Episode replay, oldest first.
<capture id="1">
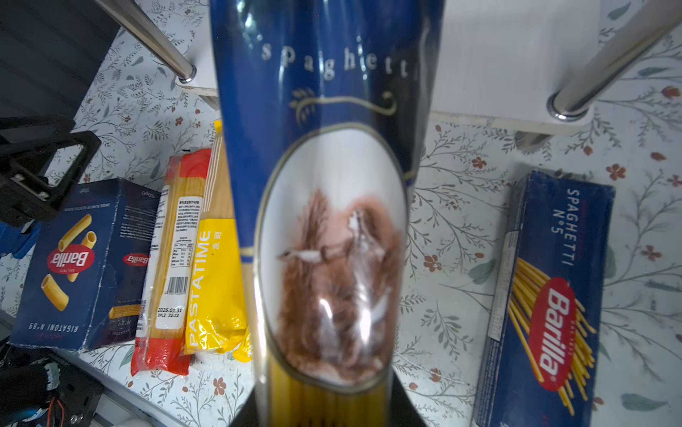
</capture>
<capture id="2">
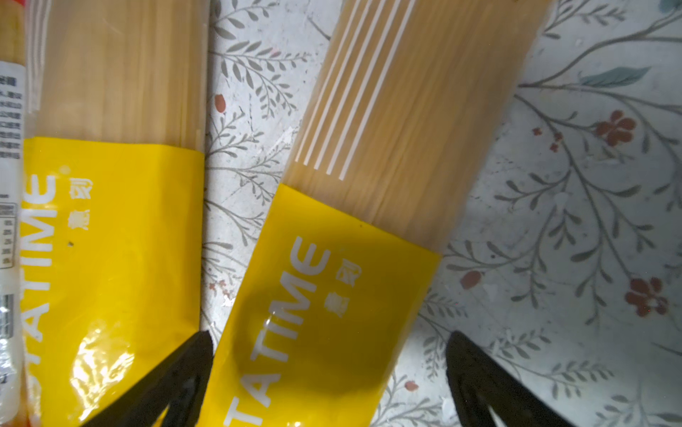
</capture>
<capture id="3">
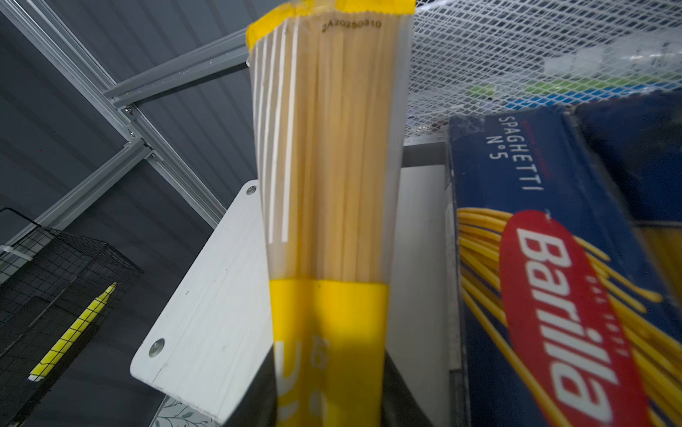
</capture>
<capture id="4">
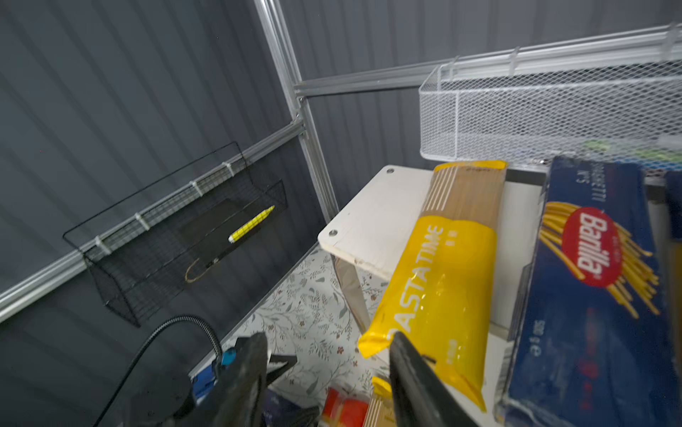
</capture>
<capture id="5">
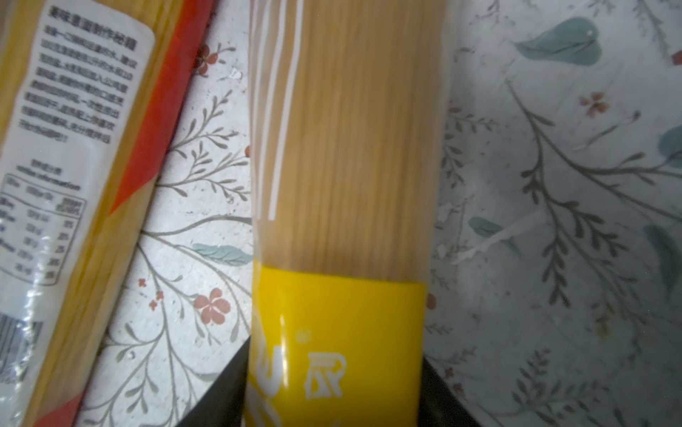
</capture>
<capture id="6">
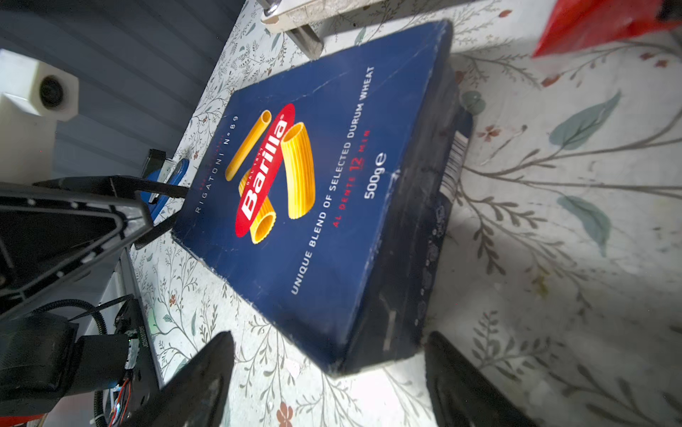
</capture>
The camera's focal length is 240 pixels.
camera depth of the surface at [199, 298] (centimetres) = 28.8
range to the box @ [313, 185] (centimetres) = 11.9
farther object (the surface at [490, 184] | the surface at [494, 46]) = surface at [494, 46]
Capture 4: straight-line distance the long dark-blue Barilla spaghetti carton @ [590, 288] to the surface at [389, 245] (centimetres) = 17.0
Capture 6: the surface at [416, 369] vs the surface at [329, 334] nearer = surface at [329, 334]
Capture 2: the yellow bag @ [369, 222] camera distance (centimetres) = 9.7
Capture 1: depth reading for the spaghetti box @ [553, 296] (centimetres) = 20.2
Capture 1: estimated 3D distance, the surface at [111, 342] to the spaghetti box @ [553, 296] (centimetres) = 47.2
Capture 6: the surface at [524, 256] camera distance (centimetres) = 11.7
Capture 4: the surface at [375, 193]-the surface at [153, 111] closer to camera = surface at [375, 193]
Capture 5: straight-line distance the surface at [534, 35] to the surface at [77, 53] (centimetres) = 17.6
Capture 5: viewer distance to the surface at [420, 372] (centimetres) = 6.8
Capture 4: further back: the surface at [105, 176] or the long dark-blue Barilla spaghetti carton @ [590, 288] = surface at [105, 176]
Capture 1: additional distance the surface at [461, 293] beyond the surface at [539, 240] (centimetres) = 3.9
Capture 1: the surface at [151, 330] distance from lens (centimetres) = 29.5
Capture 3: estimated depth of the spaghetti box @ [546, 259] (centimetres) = 9.5
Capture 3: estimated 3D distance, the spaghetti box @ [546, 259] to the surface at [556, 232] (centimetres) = 1.4
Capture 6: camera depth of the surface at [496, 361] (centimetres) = 11.2
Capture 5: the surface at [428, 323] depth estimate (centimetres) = 9.8
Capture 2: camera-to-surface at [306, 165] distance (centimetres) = 10.1
